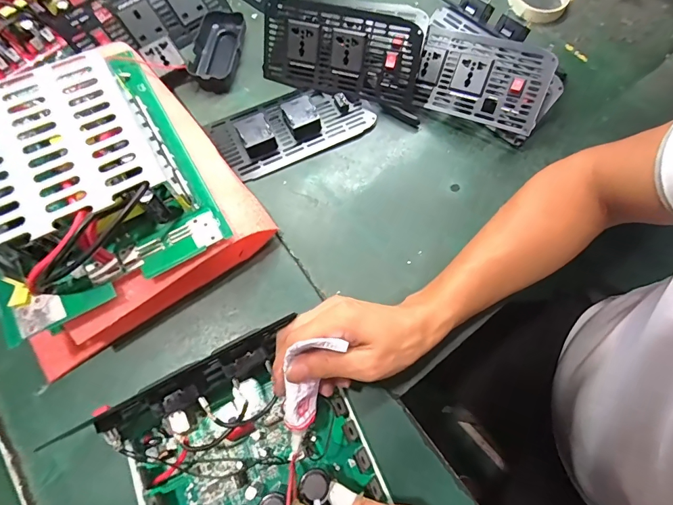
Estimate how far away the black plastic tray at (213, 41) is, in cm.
48.4
